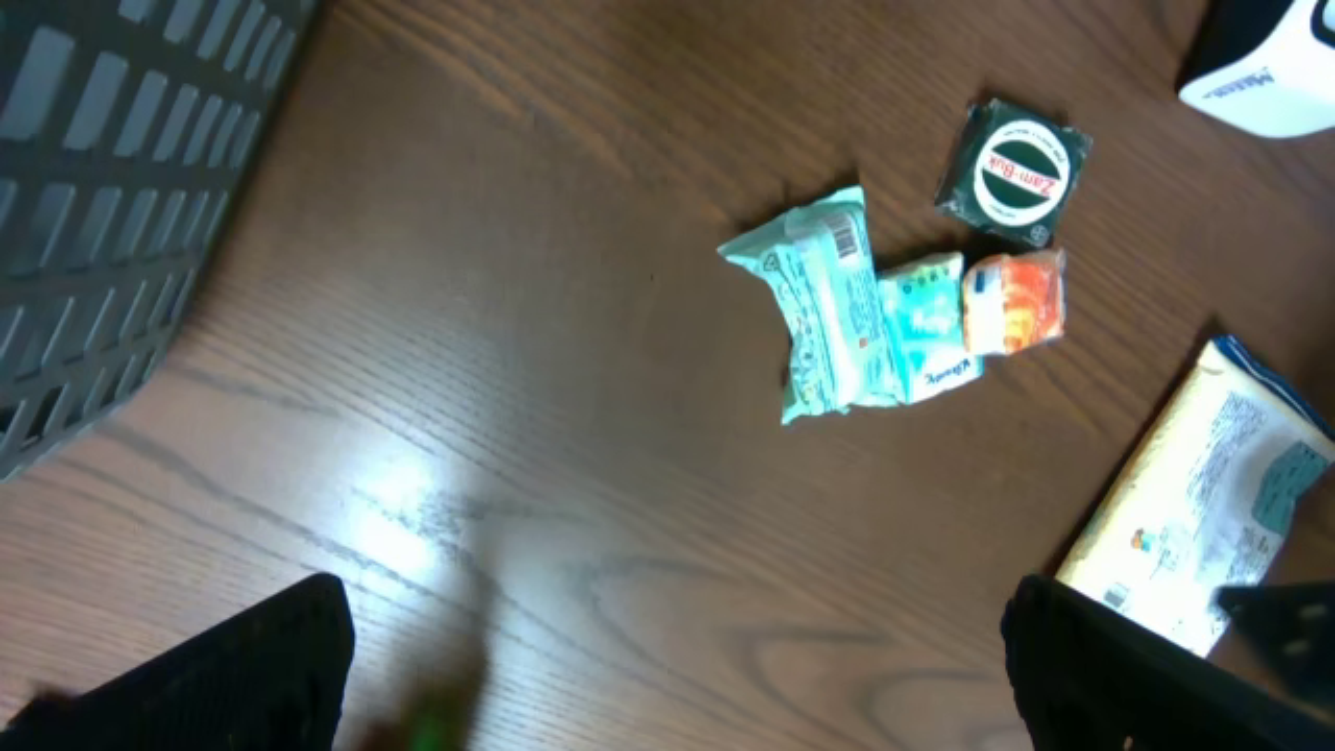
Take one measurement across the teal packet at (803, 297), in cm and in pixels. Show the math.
Actual span ~ 10.7 cm
Edge pixels: (789, 212), (823, 412)
Apparent span = sqrt((823 - 789)**2 + (412 - 212)**2) = 203 px
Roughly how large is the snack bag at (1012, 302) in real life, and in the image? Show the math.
Actual span ~ 5.5 cm
Edge pixels: (965, 305), (1063, 300)
Apparent span = sqrt((1063 - 965)**2 + (305 - 300)**2) = 98 px
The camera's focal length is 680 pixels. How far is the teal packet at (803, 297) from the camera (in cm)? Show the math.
Distance = focal length * actual span / apparent span = 680 * 10.7 / 203 = 35.8 cm
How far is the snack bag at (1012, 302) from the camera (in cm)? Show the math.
Distance = focal length * actual span / apparent span = 680 * 5.5 / 98 = 38.2 cm
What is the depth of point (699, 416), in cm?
38.9
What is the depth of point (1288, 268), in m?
0.446
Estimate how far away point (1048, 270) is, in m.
0.362
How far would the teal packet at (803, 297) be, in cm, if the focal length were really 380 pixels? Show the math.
Distance = focal length * actual span / apparent span = 380 * 10.7 / 203 = 20.0 cm
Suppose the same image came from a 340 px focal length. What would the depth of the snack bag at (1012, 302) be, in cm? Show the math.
Distance = focal length * actual span / apparent span = 340 * 5.5 / 98 = 19.1 cm
